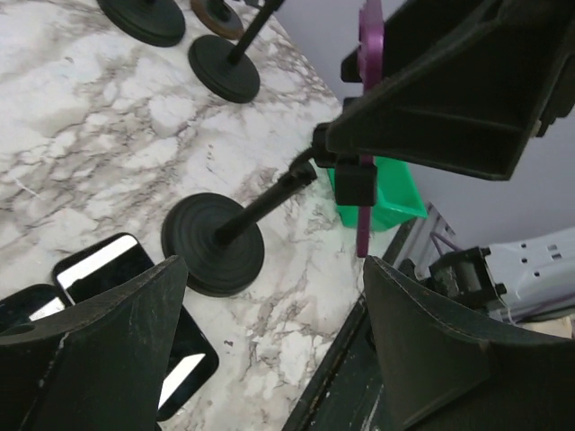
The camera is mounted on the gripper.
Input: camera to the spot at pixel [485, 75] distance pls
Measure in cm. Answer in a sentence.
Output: From the viewpoint of this photo, the spot at pixel [485, 75] is 13.3 centimeters away.
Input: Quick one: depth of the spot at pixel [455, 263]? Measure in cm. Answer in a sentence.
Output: Along the camera's viewing axis, the spot at pixel [455, 263] is 43.4 centimeters out.
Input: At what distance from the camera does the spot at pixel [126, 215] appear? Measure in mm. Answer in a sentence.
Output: Seen from the camera, the spot at pixel [126, 215] lies at a depth of 324 millimeters.
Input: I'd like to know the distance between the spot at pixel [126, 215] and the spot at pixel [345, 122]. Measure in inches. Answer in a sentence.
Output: The straight-line distance between the spot at pixel [126, 215] and the spot at pixel [345, 122] is 9.6 inches.
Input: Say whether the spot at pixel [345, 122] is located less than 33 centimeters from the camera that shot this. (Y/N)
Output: Y
